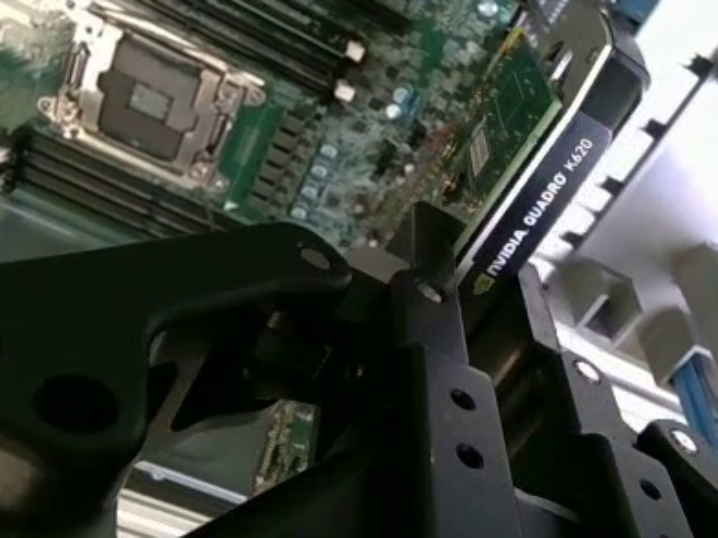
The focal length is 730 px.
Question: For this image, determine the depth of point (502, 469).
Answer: The depth of point (502, 469) is 8.0 centimetres.

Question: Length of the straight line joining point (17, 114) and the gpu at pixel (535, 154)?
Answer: Between point (17, 114) and the gpu at pixel (535, 154), the distance is 34.7 centimetres.

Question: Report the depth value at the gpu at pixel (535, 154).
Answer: The gpu at pixel (535, 154) lies at roughly 12.4 centimetres from the camera.

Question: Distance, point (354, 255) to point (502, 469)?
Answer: The straight-line distance between point (354, 255) and point (502, 469) is 5.4 centimetres.

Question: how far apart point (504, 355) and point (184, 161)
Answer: The straight-line distance between point (504, 355) and point (184, 161) is 30.3 centimetres.

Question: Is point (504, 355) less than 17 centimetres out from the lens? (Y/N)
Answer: Y

